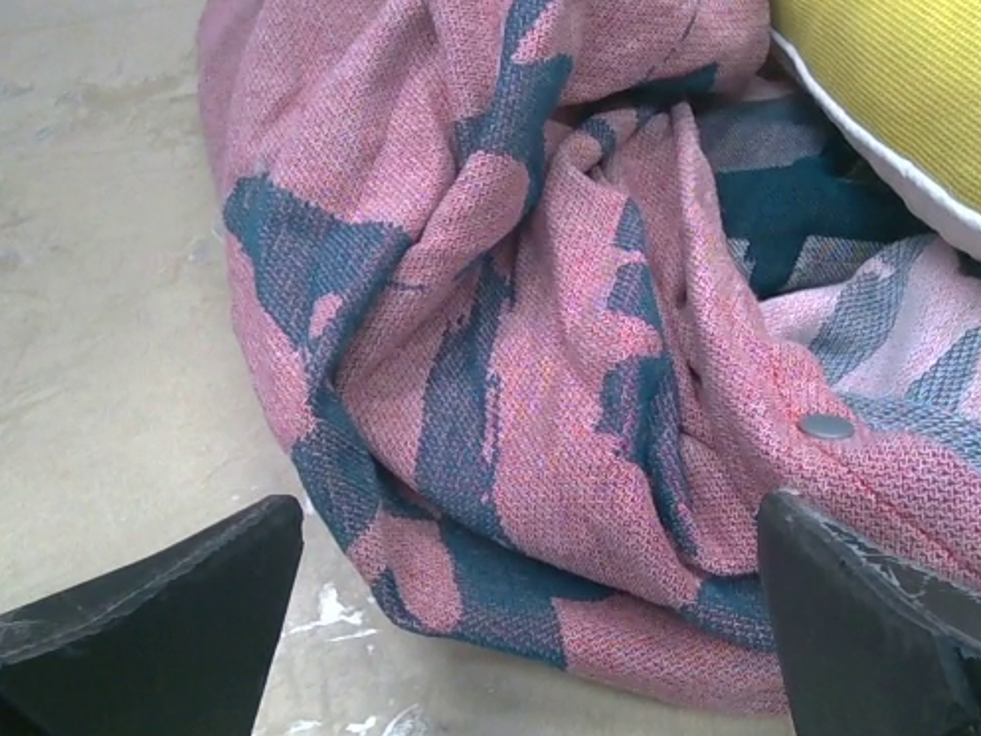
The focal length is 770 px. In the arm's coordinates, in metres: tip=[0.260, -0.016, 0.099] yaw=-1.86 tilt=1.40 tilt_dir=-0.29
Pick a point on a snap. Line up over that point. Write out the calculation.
Snap: at (827, 428)
Where the gripper would land: (540, 594)
Gap right in the picture ≈ 0.066 m
Gap up in the picture ≈ 0.024 m
Picture right, in the arm's axes = (cos(yaw), sin(yaw)) = (cos(-1.86), sin(-1.86)) = (-0.285, -0.958)
Picture up, in the arm's axes = (-sin(yaw), cos(yaw)) = (0.958, -0.285)
Move = gap right * picture right + gap up * picture up = 0.066 * (-0.285, -0.958) + 0.024 * (0.958, -0.285) = (0.004, -0.070) m
Goal = tip + move = (0.260, -0.016) + (0.004, -0.070) = (0.264, -0.086) m
Distance to move = sqrt(0.004^2 + (-0.070)^2) = 0.070 m
Lined up already (within 0.02 m)? 0.070 >= 0.02, so no
